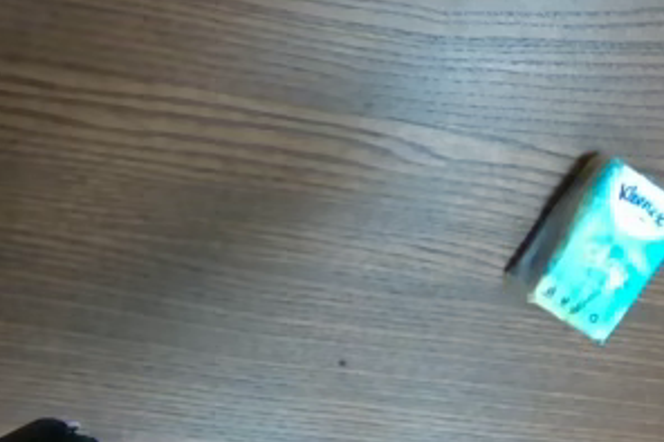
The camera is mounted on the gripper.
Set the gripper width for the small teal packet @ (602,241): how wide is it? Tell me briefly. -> Approximately 5.4 cm.
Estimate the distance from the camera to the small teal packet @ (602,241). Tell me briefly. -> Looks like 32.4 cm.
